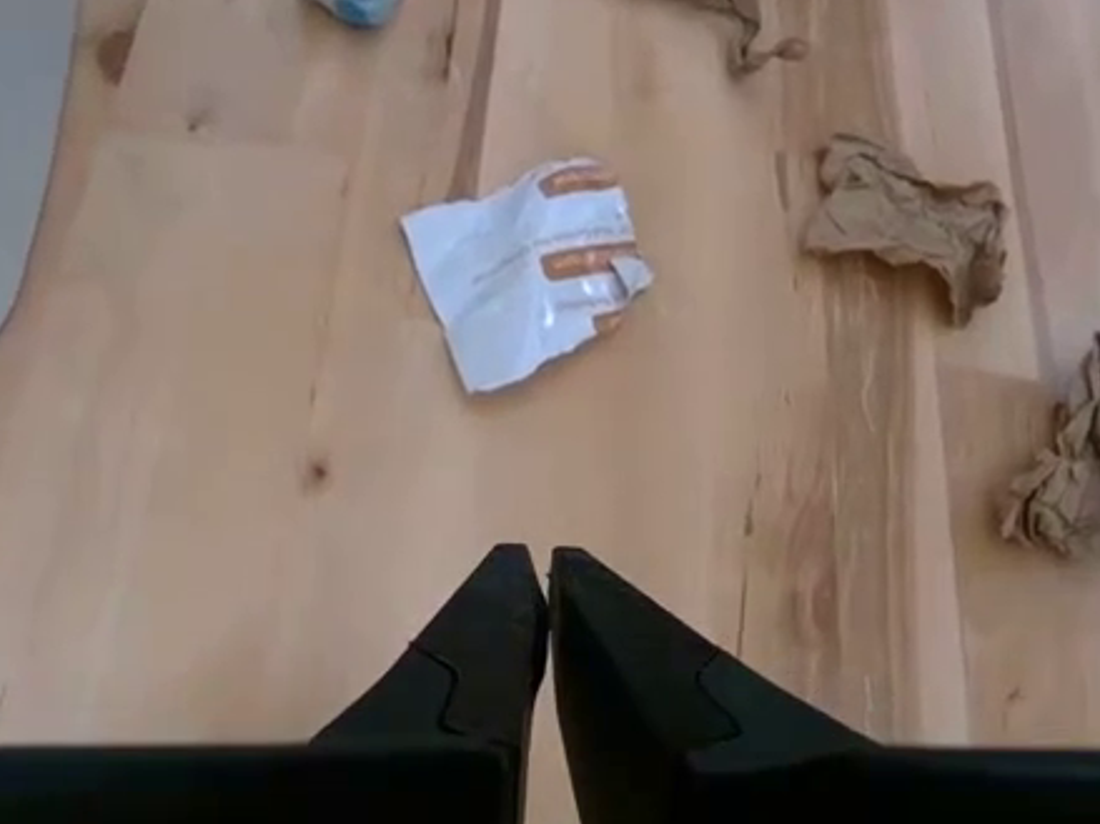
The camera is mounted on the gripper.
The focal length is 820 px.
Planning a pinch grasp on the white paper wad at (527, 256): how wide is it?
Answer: I'd say 76 mm.
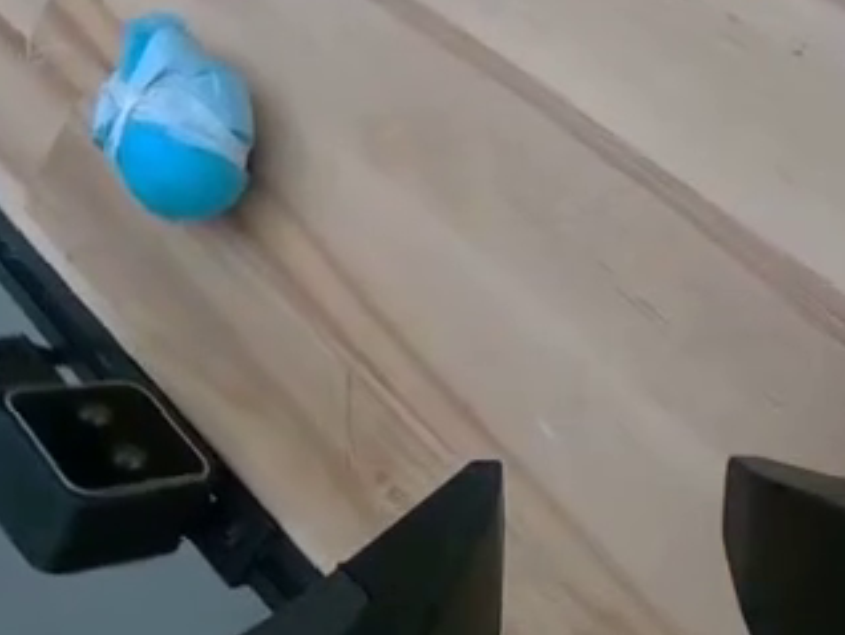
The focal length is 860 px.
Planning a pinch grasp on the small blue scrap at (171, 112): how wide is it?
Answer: I'd say 45 mm.
